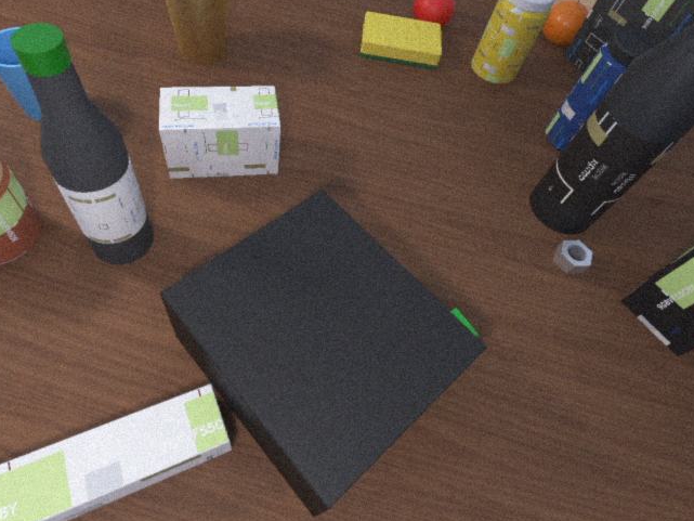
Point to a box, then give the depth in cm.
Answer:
[80, 474], 33.9 cm

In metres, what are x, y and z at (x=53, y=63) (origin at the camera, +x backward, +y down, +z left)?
(-0.287, -0.122, 0.182)

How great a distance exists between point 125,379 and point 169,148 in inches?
9.05

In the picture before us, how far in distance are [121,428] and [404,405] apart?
21.0 cm

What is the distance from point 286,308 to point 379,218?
21.0cm

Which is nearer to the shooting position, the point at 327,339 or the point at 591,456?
the point at 327,339

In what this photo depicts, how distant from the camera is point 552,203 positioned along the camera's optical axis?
55.2 cm

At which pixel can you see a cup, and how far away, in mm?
[197, 3], 542 mm

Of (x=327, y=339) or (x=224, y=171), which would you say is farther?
(x=224, y=171)

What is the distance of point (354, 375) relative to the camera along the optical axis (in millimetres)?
353

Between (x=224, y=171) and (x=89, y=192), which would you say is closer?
(x=89, y=192)

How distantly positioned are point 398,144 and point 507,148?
0.468ft

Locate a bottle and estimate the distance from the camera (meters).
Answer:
(83, 150), 0.339 meters

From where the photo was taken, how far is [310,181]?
55.5 cm

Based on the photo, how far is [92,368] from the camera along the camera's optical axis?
1.357 feet

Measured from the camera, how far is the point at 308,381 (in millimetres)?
345

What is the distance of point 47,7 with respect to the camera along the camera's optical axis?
0.638 meters

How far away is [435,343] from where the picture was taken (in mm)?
376

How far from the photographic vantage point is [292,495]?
392 millimetres

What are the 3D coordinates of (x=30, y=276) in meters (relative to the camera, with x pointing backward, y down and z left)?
(-0.445, 0.016, 0.300)
